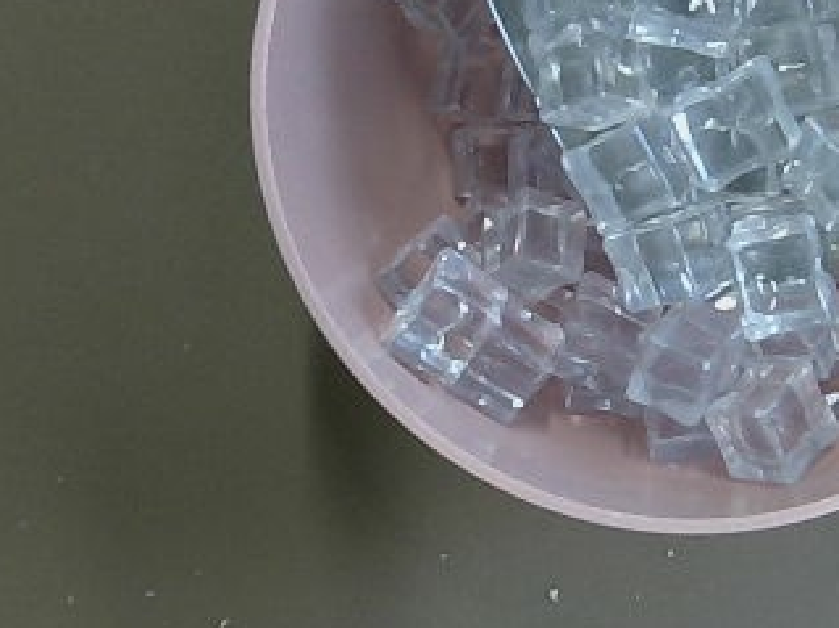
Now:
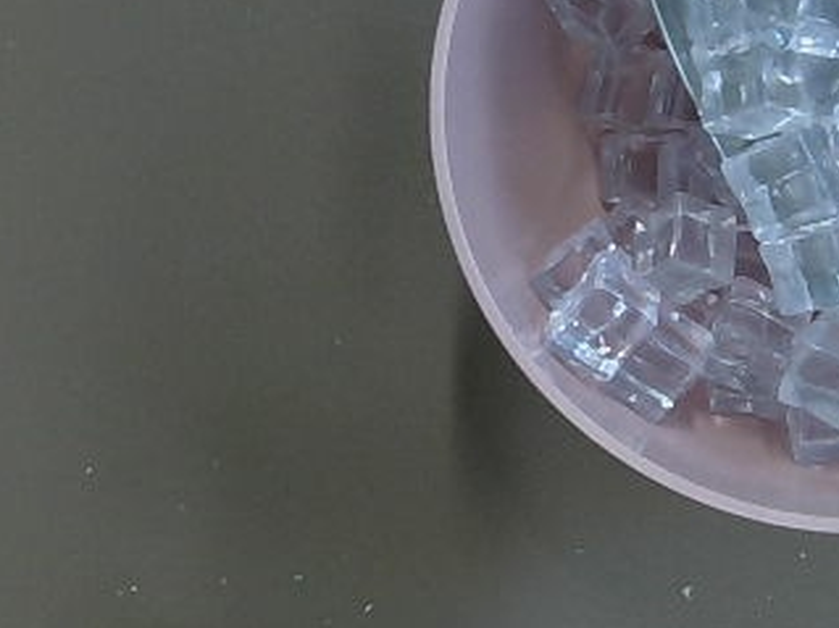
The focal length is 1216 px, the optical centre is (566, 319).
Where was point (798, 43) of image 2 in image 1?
[635, 31]
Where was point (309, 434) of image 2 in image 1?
[157, 445]
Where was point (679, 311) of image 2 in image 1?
[531, 309]
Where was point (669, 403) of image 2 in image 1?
[520, 404]
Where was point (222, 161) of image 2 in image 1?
[58, 161]
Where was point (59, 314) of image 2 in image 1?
out of view
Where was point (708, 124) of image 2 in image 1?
[547, 116]
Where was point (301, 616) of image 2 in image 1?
out of view
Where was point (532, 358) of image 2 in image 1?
[368, 363]
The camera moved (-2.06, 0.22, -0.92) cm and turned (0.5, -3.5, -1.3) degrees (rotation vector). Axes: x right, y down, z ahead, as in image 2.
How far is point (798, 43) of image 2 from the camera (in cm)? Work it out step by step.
Same point in image 1: (635, 31)
Lens distortion: small
Without the rotation = (635, 31) rotated by (-0.5, 3.5, 1.3) degrees = (716, 43)
Shift in x = 716 - 798 = -82 px
Pixels from centre = 716 - 566 = 150 px
Depth = (focal length * move right - pixels from centre * move ahead) / shift = (1216 * (-2.06) - 150 * (-0.92)) / (-82) = (-2504.96 - (-138)) / (-82) = -2366.96 / (-82) = 28.9 cm
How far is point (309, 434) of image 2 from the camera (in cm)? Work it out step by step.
Same point in image 1: (157, 445)
Lens distortion: small
Without the rotation = (157, 445) rotated by (-0.5, 3.5, 1.3) degrees = (235, 445)
Shift in x = 235 - 309 = -74 px
Pixels from centre = 235 - 566 = -331 px
Depth = (focal length * move right - pixels from centre * move ahead) / shift = (1216 * (-2.06) - (-331) * (-0.92)) / (-74) = (-2504.96 - 304.52) / (-74) = -2809.48 / (-74) = 38.0 cm
